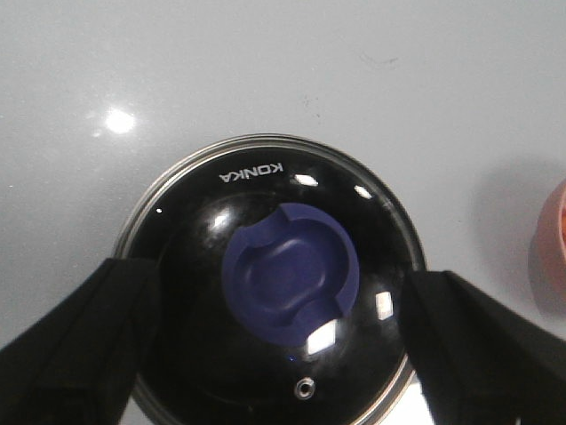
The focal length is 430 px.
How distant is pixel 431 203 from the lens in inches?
14.03

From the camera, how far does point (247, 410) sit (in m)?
0.218

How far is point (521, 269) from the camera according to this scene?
348mm

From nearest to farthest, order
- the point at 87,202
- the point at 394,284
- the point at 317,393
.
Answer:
the point at 317,393 < the point at 394,284 < the point at 87,202

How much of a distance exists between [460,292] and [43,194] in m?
0.308

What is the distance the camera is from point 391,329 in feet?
0.786

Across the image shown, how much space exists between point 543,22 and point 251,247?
1.366 ft

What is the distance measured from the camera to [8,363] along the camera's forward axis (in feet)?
0.242

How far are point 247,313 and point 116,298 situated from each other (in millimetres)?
101

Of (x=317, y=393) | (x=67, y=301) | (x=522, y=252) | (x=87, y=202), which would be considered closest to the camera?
(x=67, y=301)

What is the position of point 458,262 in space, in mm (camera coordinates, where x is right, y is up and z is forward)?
(137, -39, 344)

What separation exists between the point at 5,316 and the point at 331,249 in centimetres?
23.4

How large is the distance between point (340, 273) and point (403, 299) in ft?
0.290

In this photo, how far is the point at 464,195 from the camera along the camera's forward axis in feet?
1.188

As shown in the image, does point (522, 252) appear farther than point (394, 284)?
Yes

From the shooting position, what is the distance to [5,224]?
1.014 ft

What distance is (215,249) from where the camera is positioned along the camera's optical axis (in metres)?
0.226

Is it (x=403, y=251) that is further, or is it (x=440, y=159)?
(x=440, y=159)

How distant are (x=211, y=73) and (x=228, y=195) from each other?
168mm

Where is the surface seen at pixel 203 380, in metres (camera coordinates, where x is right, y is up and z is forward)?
(-0.039, -0.082, 0.219)

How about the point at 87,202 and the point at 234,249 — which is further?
the point at 87,202

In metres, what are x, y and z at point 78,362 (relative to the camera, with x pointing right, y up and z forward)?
(-0.034, -0.025, 0.075)

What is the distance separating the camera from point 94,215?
0.319m
